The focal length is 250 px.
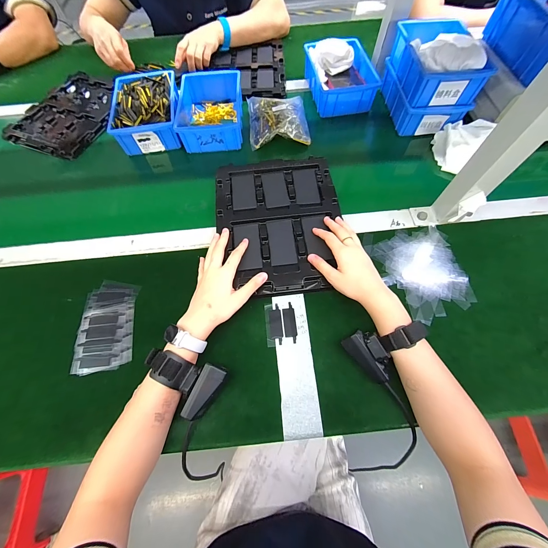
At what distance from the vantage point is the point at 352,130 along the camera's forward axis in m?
0.640

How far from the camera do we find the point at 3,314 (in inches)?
16.04

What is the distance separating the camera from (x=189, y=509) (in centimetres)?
91.9

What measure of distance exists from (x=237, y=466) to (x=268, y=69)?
0.942 meters

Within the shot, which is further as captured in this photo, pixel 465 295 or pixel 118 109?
pixel 118 109

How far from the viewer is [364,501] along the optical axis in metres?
1.009

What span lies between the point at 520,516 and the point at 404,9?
842 millimetres

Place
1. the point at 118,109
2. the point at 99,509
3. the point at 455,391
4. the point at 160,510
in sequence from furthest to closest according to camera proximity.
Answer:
the point at 160,510
the point at 118,109
the point at 455,391
the point at 99,509

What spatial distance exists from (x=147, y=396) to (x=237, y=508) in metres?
0.293

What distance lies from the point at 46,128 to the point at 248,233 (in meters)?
0.619

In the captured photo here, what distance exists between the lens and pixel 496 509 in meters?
0.239

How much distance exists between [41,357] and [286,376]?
371 mm

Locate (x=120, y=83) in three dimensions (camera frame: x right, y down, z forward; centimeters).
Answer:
(-35.9, -44.6, 58.1)

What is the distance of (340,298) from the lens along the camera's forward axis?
0.392 m

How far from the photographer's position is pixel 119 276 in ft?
1.426

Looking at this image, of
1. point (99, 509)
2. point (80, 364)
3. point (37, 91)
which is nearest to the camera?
point (99, 509)

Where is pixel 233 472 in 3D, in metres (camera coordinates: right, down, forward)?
(-0.075, 0.367, 0.460)

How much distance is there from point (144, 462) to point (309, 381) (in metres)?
0.220

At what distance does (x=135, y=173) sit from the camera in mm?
595

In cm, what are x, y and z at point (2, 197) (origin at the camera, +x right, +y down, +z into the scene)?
(-69.6, -19.6, 63.7)

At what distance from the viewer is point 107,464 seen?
0.275 metres

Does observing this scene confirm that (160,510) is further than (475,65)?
Yes

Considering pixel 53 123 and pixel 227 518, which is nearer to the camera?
pixel 227 518
